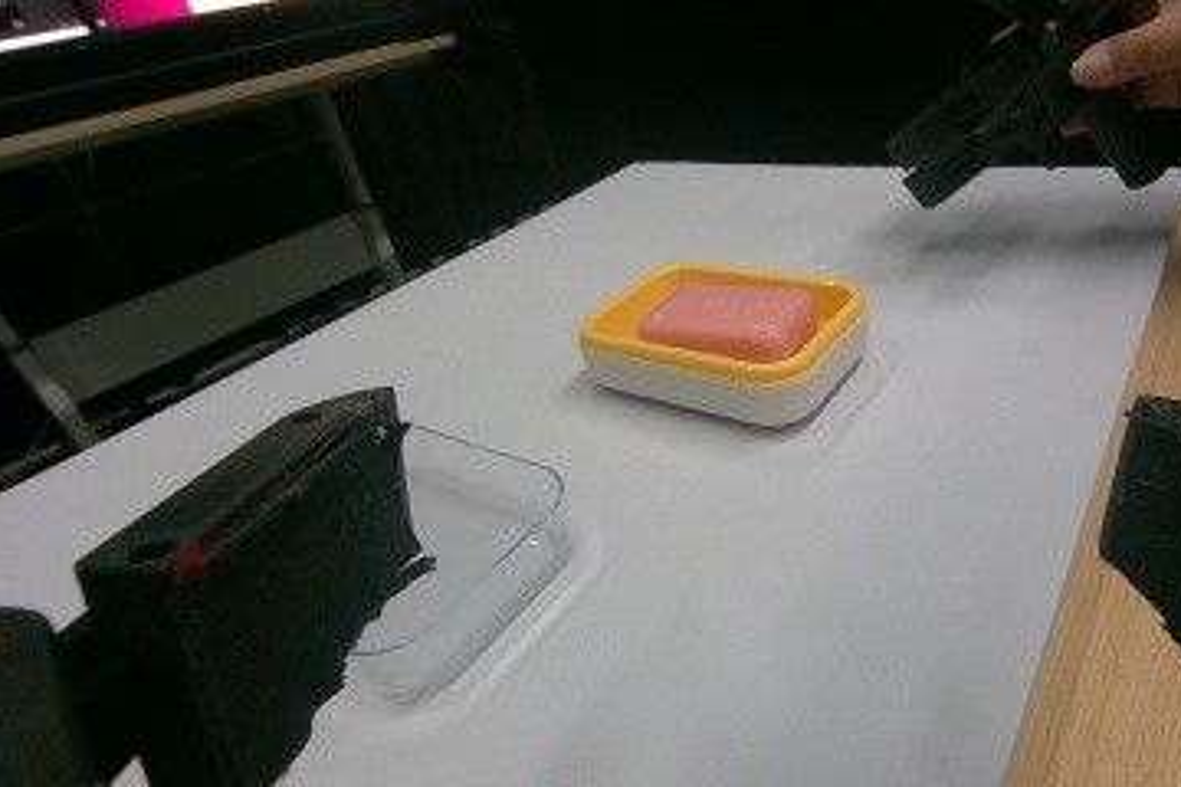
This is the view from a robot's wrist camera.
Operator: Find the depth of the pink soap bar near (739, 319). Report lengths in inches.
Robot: ~13.0 in
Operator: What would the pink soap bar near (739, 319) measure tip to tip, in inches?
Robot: ~3.2 in
